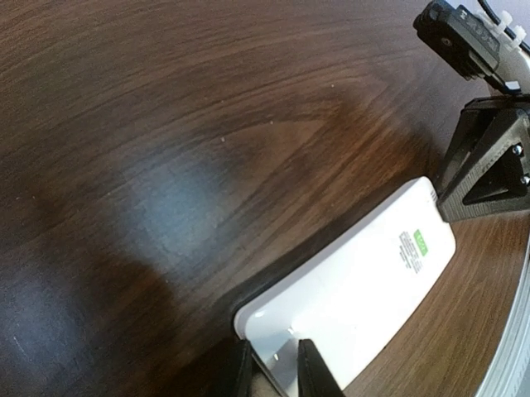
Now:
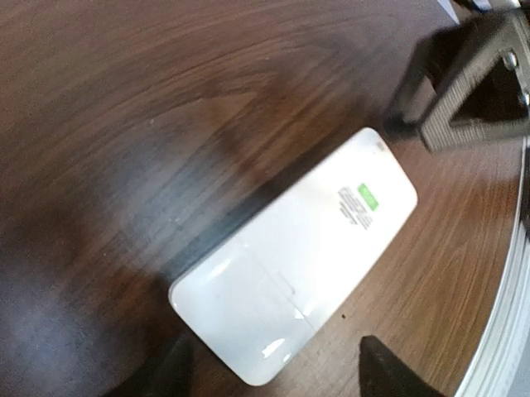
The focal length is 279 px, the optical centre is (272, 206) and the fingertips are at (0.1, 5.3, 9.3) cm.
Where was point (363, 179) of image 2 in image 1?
[419, 225]
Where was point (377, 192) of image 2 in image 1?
[427, 239]
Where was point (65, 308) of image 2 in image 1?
[115, 337]
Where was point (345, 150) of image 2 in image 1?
[406, 195]
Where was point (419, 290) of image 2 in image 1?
[445, 323]
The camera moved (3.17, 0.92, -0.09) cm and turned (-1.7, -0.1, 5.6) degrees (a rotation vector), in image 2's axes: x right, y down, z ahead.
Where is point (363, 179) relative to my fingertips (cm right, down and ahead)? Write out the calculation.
Match in image 1: (419, 225)
Lens distortion: too large to triangulate
Depth by eye ≈ 13.5 cm
Right of the camera ≈ 4.6 cm
Down from the camera ≈ -1.4 cm
Offset = (right, down, depth) - fingertips = (4.6, -1.4, 13.5) - (0.1, 5.3, 9.3) = (4.5, -6.7, 4.2) cm
Is that point where the fingertips would close? no
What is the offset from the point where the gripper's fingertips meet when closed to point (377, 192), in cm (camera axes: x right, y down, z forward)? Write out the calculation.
Match in image 1: (427, 239)
Lens distortion: too large to triangulate
Depth by eye ≈ 13.7 cm
Right of the camera ≈ 5.4 cm
Down from the camera ≈ -0.8 cm
Offset = (right, down, depth) - fingertips = (5.4, -0.8, 13.7) - (0.1, 5.3, 9.3) = (5.3, -6.1, 4.4) cm
Is that point where the fingertips would close? no
